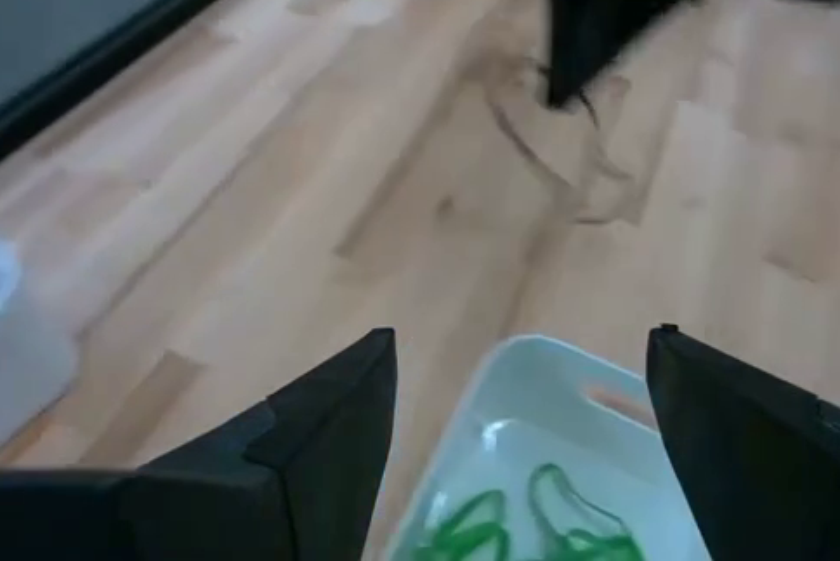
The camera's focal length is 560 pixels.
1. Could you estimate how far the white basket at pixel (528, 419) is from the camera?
Approx. 298 millimeters
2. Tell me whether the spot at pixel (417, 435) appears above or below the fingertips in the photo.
Below
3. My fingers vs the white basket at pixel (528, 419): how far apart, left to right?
Right: 19 millimeters
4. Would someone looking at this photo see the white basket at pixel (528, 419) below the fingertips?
Yes
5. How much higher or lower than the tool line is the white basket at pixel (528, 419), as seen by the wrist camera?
Down: 129 millimeters
